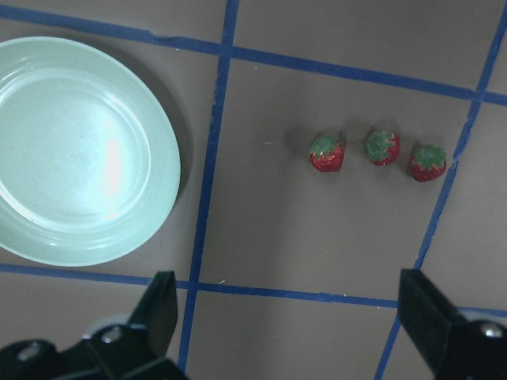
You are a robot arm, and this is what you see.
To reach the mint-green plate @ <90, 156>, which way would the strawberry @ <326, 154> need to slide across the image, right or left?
left

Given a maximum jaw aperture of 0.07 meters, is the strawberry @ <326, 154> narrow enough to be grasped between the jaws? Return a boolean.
True

